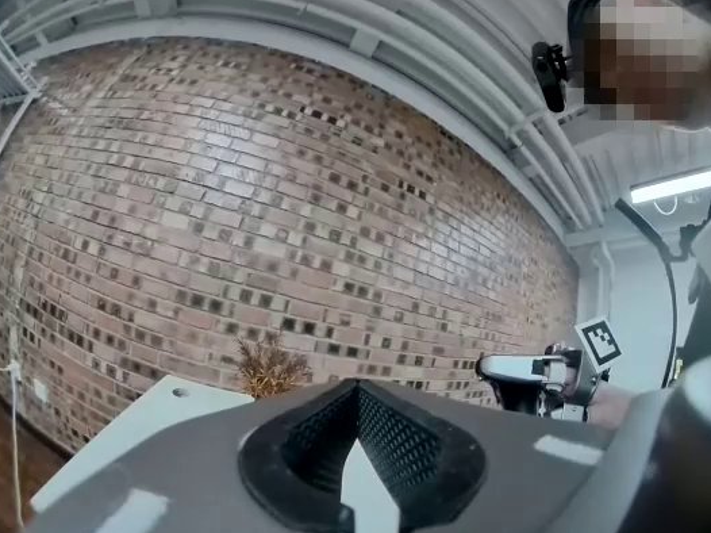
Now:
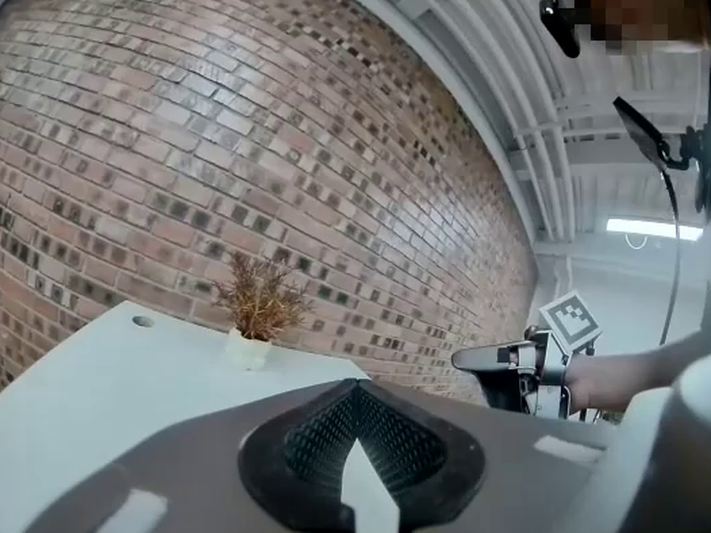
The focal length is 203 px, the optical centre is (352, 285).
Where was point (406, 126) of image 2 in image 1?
[385, 170]
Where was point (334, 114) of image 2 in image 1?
[311, 184]
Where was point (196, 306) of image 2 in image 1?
[223, 375]
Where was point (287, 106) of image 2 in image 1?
[267, 190]
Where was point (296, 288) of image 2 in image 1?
[307, 350]
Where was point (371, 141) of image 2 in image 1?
[352, 198]
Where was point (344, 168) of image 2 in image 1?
[330, 232]
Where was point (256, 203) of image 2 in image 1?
[257, 284]
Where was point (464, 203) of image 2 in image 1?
[469, 224]
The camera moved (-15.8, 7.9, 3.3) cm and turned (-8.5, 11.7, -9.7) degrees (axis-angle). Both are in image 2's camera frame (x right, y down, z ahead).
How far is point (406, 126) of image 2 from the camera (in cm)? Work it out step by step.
Match in image 1: (385, 170)
Lens distortion: too large to triangulate
Depth ≈ 77.4 cm
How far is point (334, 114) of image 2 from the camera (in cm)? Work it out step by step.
Match in image 1: (311, 184)
Lens distortion: too large to triangulate
Depth ≈ 60.4 cm
